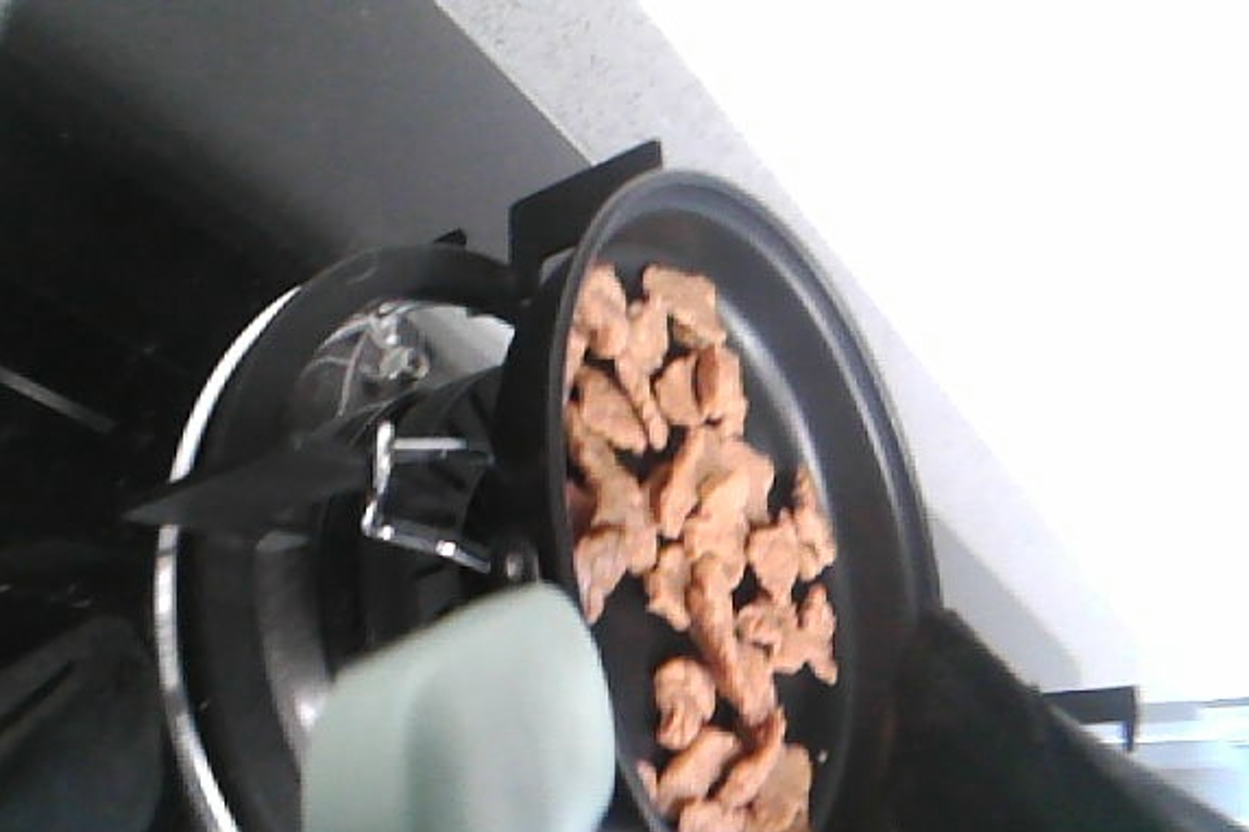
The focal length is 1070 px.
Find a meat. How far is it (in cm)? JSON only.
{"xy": [683, 687], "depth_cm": 22.2}
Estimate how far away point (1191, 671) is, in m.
1.020
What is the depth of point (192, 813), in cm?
20.3
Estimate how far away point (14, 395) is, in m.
0.195
